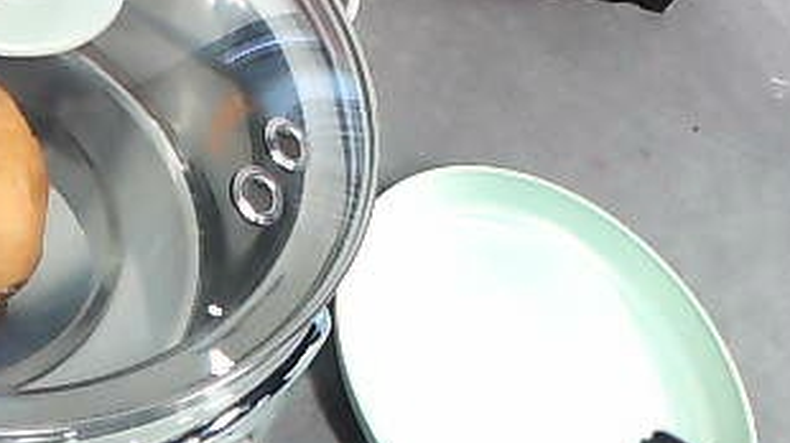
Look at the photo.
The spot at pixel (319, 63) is 133 millimetres above the work surface.
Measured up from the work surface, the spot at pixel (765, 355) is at 0 millimetres.
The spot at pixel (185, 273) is 50 millimetres above the work surface.
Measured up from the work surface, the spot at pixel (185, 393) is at 133 millimetres.
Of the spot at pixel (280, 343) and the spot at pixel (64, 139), the spot at pixel (64, 139) is lower.
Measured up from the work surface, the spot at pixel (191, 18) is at 102 millimetres.
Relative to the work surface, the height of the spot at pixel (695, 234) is 0 millimetres.
